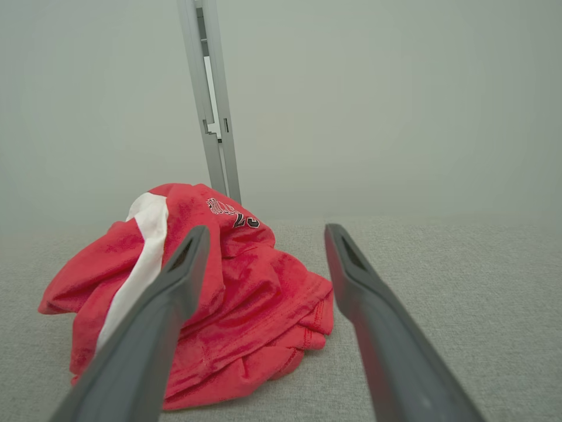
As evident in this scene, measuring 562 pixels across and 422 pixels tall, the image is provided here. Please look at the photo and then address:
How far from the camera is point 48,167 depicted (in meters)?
0.769

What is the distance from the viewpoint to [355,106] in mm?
687

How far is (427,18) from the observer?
61.1cm

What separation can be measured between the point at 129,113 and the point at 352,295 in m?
0.790

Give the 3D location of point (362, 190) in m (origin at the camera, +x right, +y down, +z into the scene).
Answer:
(0.209, -0.054, 0.772)

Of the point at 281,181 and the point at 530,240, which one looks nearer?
the point at 530,240

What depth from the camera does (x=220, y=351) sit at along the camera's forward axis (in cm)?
21.9

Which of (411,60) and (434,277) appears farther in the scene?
(411,60)

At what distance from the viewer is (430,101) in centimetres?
67.7

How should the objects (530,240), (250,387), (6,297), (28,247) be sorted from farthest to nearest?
(28,247) → (530,240) → (6,297) → (250,387)

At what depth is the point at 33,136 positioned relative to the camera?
0.733m

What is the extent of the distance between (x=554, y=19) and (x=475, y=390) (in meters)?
0.775

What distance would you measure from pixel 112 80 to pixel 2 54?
302 mm

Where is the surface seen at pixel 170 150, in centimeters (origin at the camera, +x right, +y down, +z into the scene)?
(-29.1, -15.9, 74.3)

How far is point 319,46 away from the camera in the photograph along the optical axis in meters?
0.636

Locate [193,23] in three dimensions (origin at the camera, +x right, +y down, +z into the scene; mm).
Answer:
(-195, -421, 627)

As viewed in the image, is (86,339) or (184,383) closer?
(86,339)

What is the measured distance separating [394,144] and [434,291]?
0.490 meters

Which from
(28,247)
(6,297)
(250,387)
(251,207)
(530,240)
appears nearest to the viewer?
(250,387)

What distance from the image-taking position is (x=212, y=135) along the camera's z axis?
0.728m

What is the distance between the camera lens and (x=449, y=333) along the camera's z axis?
26.1 cm

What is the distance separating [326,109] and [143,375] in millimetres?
701

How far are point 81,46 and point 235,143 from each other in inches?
17.16
